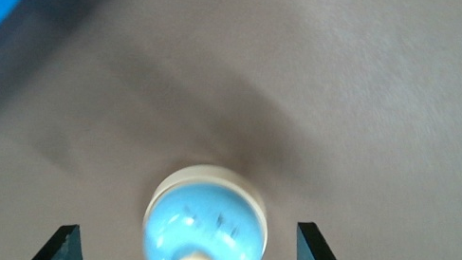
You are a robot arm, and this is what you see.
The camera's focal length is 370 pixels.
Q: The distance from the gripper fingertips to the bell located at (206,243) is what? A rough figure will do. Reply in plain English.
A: The bell located at (206,243) lies roughly 1 centimetre from the fingertips.
